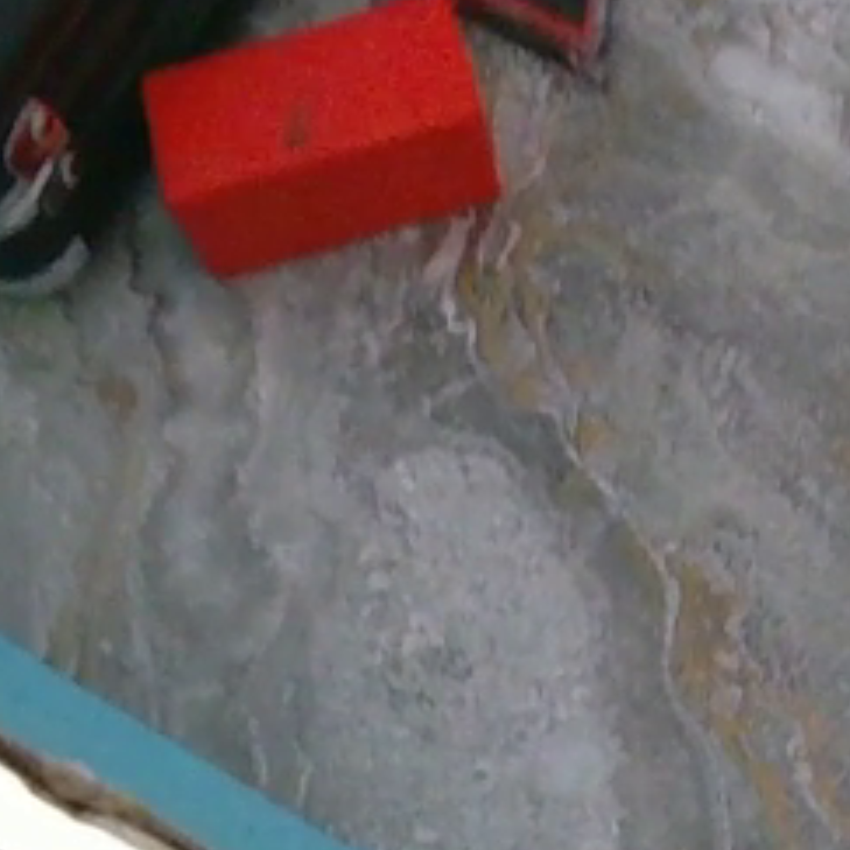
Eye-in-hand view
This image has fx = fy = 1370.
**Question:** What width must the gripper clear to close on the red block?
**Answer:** 1.5in

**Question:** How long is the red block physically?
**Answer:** 2.4in

